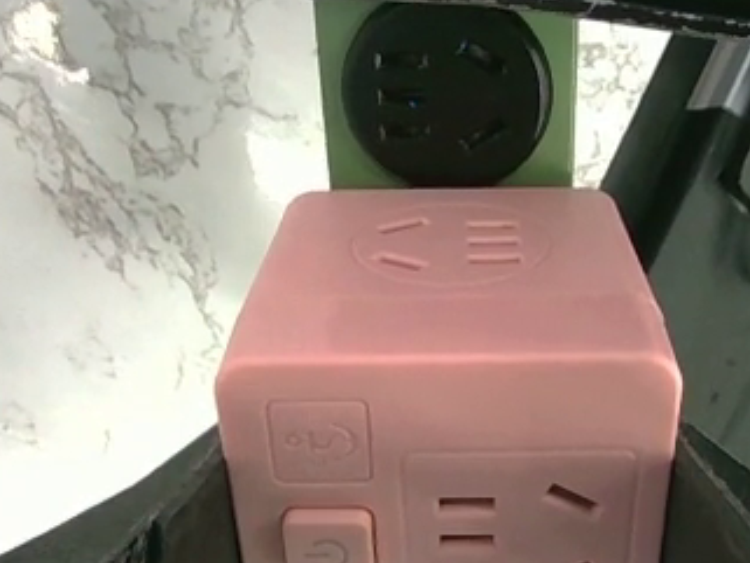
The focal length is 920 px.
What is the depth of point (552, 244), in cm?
14.0
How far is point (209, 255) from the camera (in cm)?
25.0
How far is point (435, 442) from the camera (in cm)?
11.6
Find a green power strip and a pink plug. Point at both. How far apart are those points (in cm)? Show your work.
Green power strip: pixel (353, 169), depth ≈ 16.8 cm
Pink plug: pixel (447, 381), depth ≈ 11.3 cm
Offset across the image ≈ 3.9 cm
Depth offset = 16.8 - 11.3 = 5.5 cm
Total distance = sqrt(offset across the image^2 + depth offset^2) = sqrt(3.9^2 + 5.5^2) = 6.7 cm
